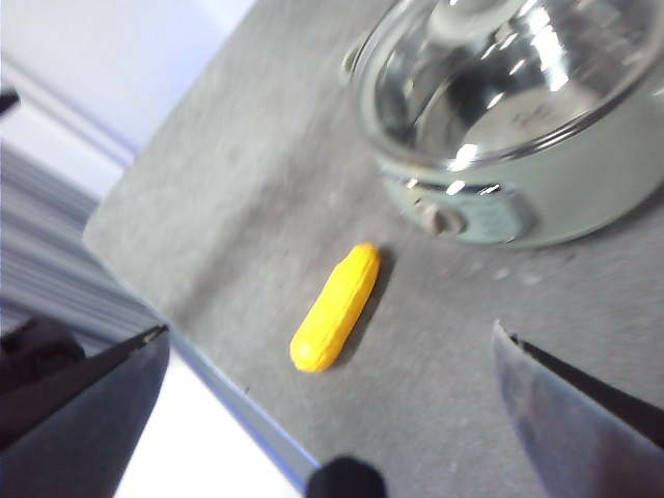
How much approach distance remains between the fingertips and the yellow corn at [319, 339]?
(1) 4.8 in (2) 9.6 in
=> 2
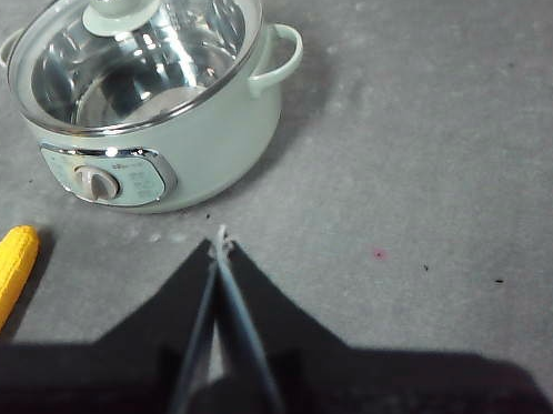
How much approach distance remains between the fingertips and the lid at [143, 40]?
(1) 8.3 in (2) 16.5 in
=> 2
